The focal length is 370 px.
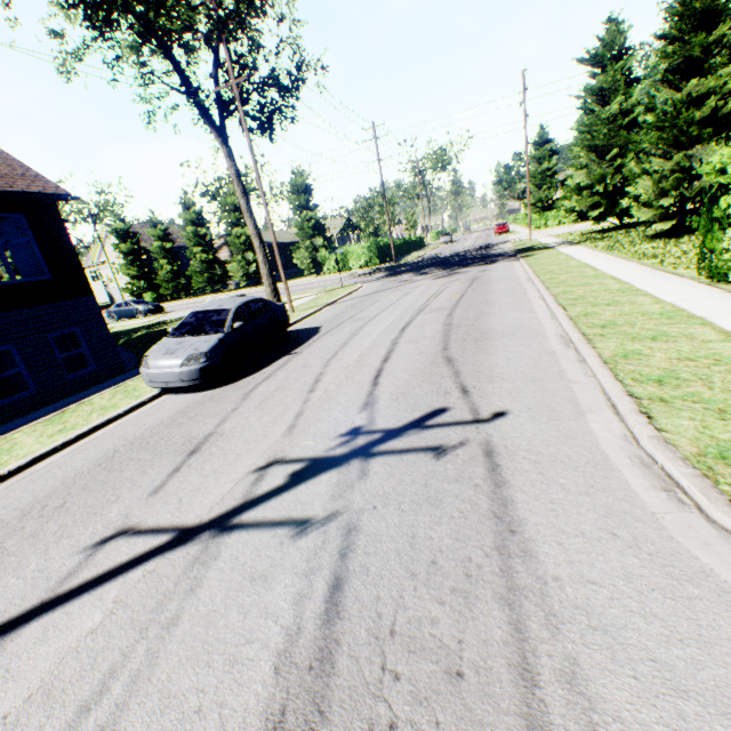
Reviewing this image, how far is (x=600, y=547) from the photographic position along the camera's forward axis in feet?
8.84

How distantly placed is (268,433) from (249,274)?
40460mm

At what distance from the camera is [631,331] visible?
6473mm

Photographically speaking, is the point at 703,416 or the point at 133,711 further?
the point at 703,416

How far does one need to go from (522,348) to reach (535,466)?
149 inches

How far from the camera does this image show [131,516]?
419 centimetres

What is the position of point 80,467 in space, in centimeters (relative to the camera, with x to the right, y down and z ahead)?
(-446, 160, 571)

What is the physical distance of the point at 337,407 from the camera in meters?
6.02

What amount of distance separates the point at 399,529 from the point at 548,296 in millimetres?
9141

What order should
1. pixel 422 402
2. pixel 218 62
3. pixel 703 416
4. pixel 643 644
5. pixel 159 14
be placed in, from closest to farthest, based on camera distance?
pixel 643 644 → pixel 703 416 → pixel 422 402 → pixel 159 14 → pixel 218 62

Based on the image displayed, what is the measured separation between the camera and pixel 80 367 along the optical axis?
1530 cm

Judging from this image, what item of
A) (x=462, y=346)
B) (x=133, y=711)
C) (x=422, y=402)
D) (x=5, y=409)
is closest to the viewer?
(x=133, y=711)

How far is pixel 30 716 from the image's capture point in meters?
2.33

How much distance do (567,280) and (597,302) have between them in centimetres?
354

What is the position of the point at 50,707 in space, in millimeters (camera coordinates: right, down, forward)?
(-2030, 2206, 2357)

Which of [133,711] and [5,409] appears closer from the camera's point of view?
[133,711]

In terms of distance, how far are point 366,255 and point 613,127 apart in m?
21.6

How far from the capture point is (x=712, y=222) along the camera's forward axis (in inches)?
327

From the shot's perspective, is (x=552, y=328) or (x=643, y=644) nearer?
(x=643, y=644)

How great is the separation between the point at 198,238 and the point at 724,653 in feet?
158

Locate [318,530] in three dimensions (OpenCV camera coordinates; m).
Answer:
(-0.44, 1.54, 3.42)

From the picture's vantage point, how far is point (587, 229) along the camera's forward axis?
32.2 meters

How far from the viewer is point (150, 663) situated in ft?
8.23
